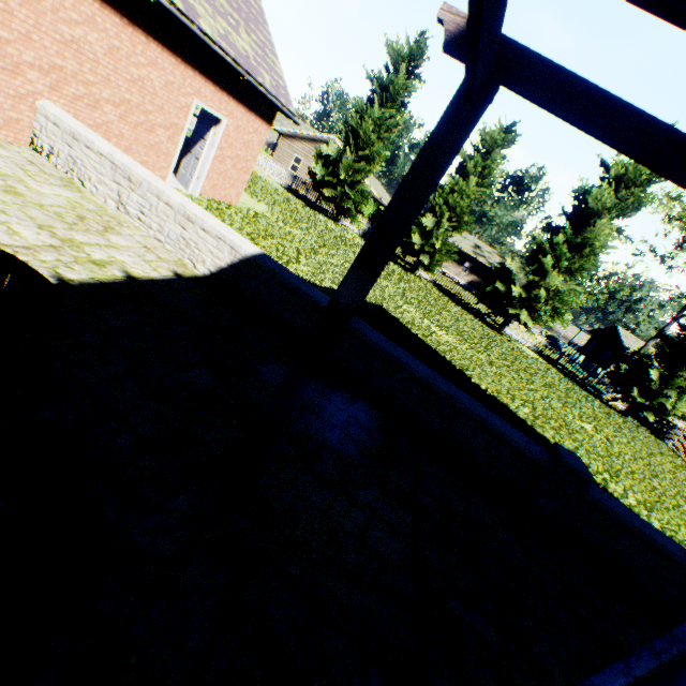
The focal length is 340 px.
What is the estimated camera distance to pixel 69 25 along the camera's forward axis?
545 centimetres

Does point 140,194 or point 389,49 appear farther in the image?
point 389,49

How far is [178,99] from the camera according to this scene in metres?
7.71

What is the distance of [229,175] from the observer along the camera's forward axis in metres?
10.6

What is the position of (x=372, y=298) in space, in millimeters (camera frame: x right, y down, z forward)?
(911, -1375, 10602)

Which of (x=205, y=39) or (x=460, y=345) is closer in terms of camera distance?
(x=205, y=39)

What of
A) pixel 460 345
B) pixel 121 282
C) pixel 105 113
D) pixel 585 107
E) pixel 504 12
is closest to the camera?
pixel 504 12

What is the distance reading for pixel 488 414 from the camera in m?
4.70

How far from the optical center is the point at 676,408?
792 inches

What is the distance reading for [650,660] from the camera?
2.30 m

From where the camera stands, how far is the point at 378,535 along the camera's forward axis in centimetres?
301

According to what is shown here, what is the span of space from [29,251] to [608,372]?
1124 inches

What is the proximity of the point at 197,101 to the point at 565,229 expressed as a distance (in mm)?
19960

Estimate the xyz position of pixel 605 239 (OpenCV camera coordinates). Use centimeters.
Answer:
(1462, -577, 1914)

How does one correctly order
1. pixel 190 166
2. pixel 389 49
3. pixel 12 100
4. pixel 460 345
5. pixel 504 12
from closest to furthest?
pixel 504 12 < pixel 12 100 < pixel 190 166 < pixel 460 345 < pixel 389 49

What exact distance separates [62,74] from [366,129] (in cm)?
1915

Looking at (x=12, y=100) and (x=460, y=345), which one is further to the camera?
(x=460, y=345)

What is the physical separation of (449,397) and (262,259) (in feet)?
11.0

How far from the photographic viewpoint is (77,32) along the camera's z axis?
559cm

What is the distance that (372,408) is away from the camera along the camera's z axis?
483cm

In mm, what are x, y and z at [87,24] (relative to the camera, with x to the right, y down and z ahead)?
(-4189, -5226, 5621)

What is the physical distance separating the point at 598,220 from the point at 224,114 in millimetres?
20786

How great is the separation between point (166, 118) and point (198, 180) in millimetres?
2083
